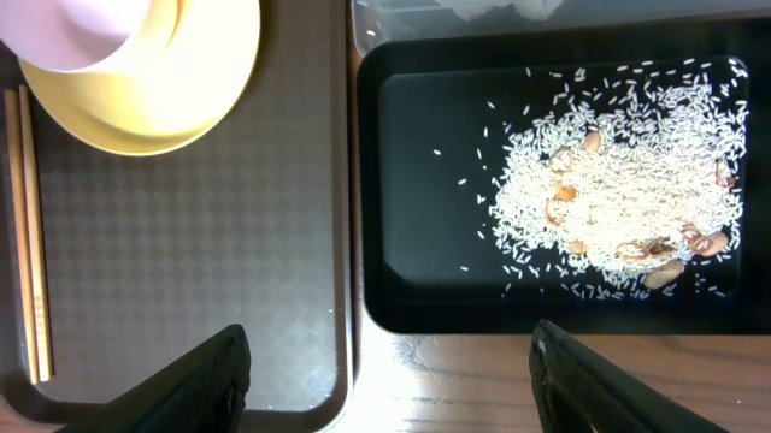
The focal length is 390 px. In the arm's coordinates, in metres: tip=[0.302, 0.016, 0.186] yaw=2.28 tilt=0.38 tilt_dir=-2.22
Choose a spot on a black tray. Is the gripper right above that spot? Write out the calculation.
Black tray: pixel (427, 78)
Spot straight below the gripper: (405, 247)
Offset right in the image ~ 0.013 m
Offset up in the image ~ 0.123 m
Image right, in the arm's axes = (cos(yaw), sin(yaw)) = (cos(2.28), sin(2.28)) = (-0.651, 0.759)
Image up, in the arm's axes = (-sin(yaw), cos(yaw)) = (-0.759, -0.651)
Move = offset right * image right + offset up * image up = 0.013 * (-0.651, 0.759) + 0.123 * (-0.759, -0.651) = (-0.102, -0.070) m
New position = tip + move = (0.302, 0.016) + (-0.102, -0.070) = (0.200, -0.054) m
Length of the move = sqrt((-0.102)**2 + (-0.070)**2) = 0.124 m
Lined up (within 0.02 m)? 0.124 >= 0.02, so no
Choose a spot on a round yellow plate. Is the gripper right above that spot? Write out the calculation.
Round yellow plate: pixel (137, 113)
Spot straight below the gripper: (405, 247)
Offset right in the image ~ -0.205 m
Offset up in the image ~ 0.100 m
Image right, in the arm's axes = (cos(yaw), sin(yaw)) = (cos(2.28), sin(2.28)) = (-0.651, 0.759)
Image up, in the arm's axes = (-sin(yaw), cos(yaw)) = (-0.759, -0.651)
Move = offset right * image right + offset up * image up = -0.205 * (-0.651, 0.759) + 0.100 * (-0.759, -0.651) = (0.058, -0.221) m
New position = tip + move = (0.302, 0.016) + (0.058, -0.221) = (0.360, -0.205) m
Length of the move = sqrt(0.058**2 + (-0.221)**2) = 0.228 m
Lined up (within 0.02 m)? 0.228 >= 0.02, so no
